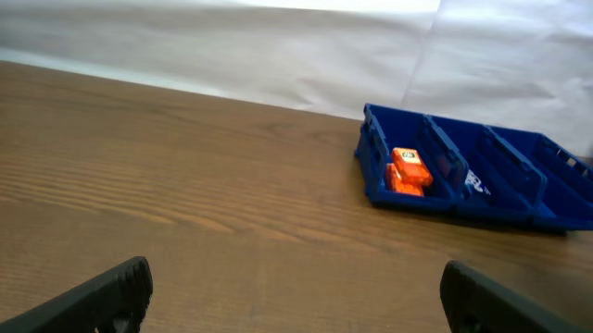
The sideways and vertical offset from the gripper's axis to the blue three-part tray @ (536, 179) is 28.2 cm to the right and 10.1 cm down.
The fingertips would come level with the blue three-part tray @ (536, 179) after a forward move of 26.4 cm.
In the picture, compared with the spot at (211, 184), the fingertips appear lower.
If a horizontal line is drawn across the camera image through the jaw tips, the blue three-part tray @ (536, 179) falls above it.
